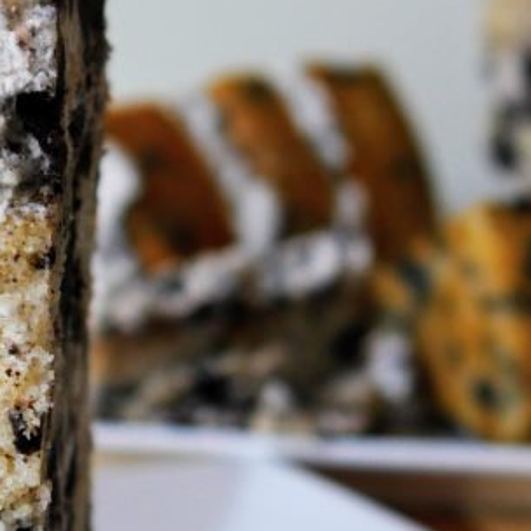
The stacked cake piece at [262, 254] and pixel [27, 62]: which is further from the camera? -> The farther one is the stacked cake piece at [262, 254].
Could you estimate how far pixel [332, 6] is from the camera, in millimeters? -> Depth: 708 millimeters.
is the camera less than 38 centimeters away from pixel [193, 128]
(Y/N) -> N.
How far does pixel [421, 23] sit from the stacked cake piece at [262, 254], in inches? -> That's roughly 9.2 inches.
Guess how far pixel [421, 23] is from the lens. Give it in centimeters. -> 73.0 centimeters, roughly.
